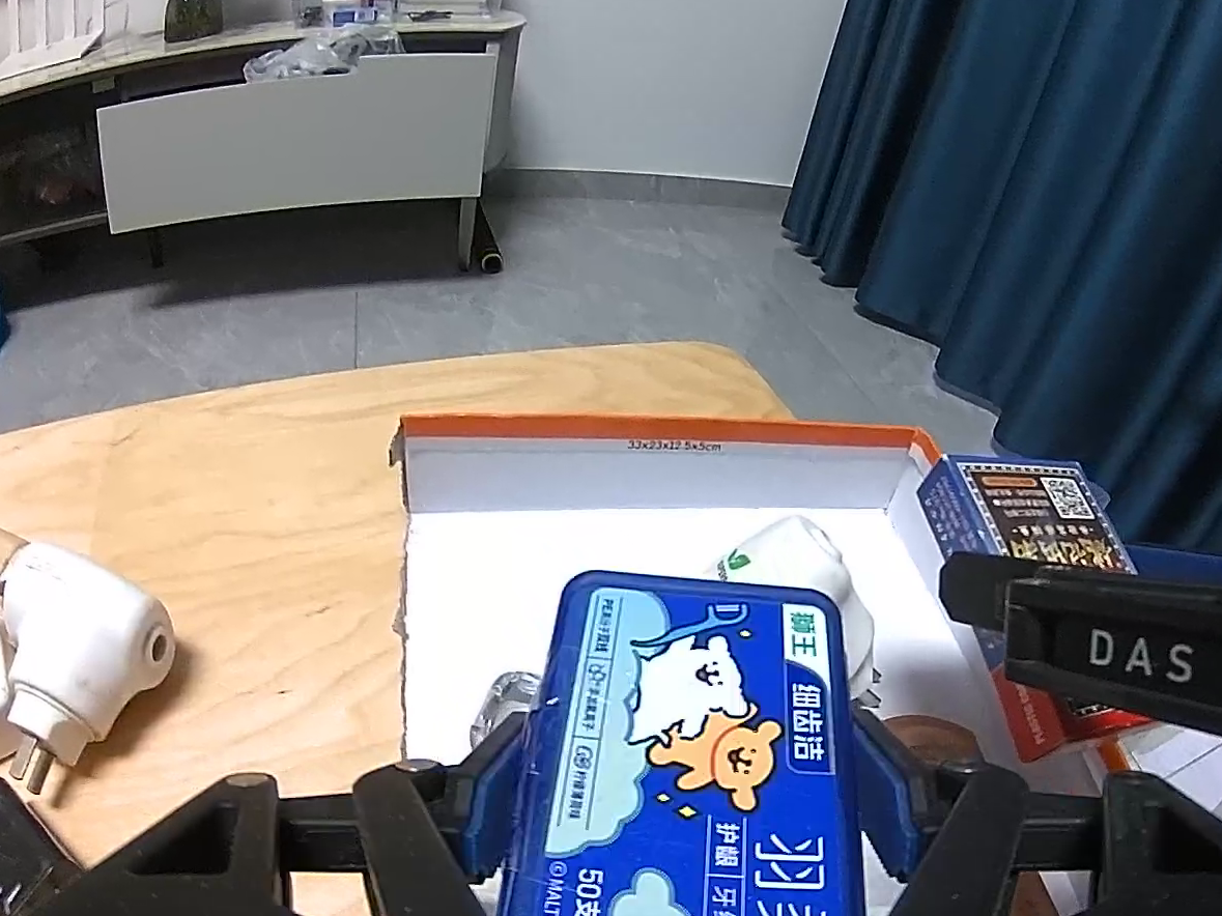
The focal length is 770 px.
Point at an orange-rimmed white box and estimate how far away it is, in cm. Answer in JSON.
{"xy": [518, 506], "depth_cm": 31.6}
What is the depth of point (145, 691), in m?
0.22
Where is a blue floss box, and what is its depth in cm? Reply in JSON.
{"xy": [685, 805], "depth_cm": 11.9}
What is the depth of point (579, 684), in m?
0.13
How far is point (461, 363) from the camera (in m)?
0.40
